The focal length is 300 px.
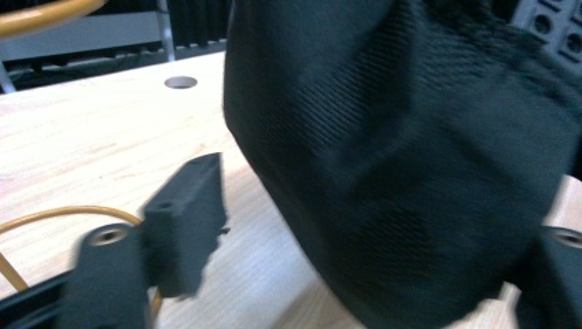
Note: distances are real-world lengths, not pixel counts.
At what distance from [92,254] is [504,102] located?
0.10 metres

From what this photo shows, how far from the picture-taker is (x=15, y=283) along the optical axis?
178mm

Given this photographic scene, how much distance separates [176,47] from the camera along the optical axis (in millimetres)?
2199

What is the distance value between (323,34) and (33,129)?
1.314ft

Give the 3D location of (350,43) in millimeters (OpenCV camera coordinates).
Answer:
(16, -32, 78)

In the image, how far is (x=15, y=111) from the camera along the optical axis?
1.189ft

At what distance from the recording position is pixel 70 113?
0.37 m

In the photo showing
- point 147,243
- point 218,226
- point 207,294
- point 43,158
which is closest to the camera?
point 147,243

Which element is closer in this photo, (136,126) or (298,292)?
(298,292)

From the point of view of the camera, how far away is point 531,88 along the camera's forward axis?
76mm

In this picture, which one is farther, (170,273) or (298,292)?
(298,292)

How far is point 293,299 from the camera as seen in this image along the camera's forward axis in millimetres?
212

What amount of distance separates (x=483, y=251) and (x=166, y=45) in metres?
1.93

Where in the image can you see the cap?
(385, 137)

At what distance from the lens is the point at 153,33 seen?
1650 millimetres

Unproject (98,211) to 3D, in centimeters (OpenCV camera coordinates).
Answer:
(-16.5, 4.0, 25.3)

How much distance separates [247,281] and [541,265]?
18.9 cm

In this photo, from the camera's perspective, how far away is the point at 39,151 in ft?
1.02
